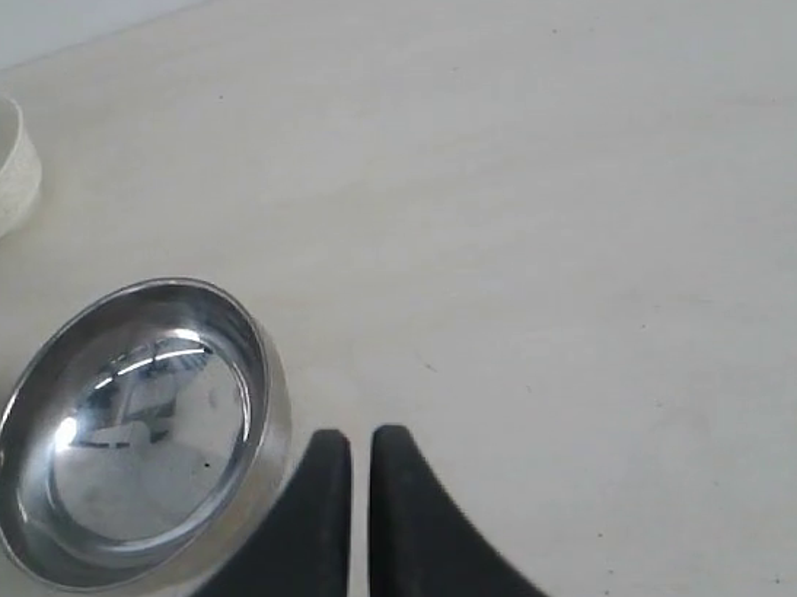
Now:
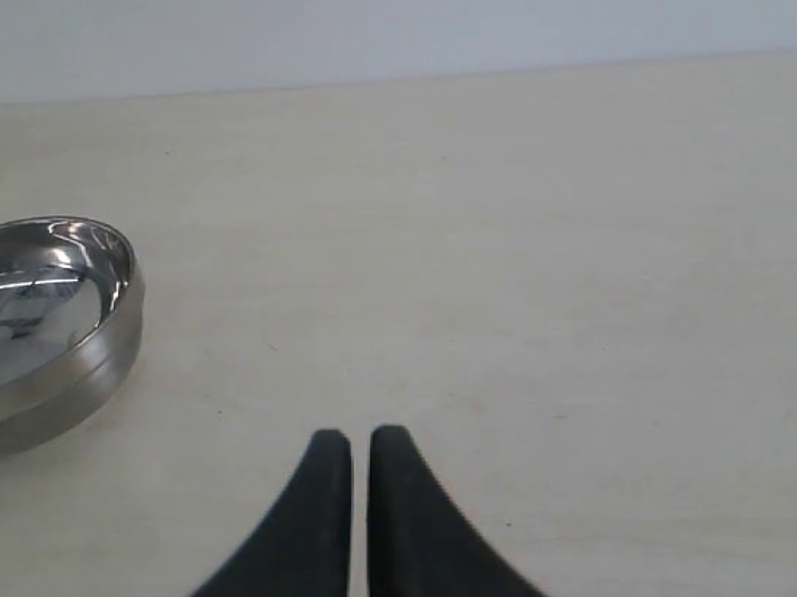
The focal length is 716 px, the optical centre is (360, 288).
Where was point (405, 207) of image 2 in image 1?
[527, 123]
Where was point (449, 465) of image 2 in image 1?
[685, 508]
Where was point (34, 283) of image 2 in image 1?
[154, 359]
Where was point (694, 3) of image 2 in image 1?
out of view
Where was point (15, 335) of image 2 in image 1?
[154, 435]
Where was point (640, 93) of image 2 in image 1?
out of view
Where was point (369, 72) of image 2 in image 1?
out of view
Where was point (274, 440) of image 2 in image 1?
[468, 496]
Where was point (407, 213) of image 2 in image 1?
[532, 133]
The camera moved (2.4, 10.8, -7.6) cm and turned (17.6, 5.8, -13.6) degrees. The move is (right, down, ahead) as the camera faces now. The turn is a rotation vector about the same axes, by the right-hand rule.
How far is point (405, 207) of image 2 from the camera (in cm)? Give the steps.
Match in image 1: (527, 123)
Lens distortion: small
Without the rotation = (527, 123) rotated by (-17.6, -5.8, 13.6) degrees = (457, 379)
Shift in y = 379 - 207 = 172 px
Pixels from centre = 379 - 288 = 91 px
Depth = (focal length * move down - pixels from centre * move ahead) / shift = (716 * 10.8 - 91 * (-7.6)) / 172 = (7732.8 - (-691.6)) / 172 = 8424.4 / 172 = 49.0 cm
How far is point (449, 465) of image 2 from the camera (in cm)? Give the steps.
Match in image 1: (685, 508)
Lens distortion: small
Without the rotation = (685, 508) rotated by (-17.6, -5.8, 13.6) degrees = (554, 843)
Shift in y = 843 - 465 = 378 px
Pixels from centre = 843 - 288 = 555 px
Depth = (focal length * move down - pixels from centre * move ahead) / shift = (716 * 10.8 - 555 * (-7.6)) / 378 = (7732.8 - (-4218)) / 378 = 11950.8 / 378 = 31.6 cm
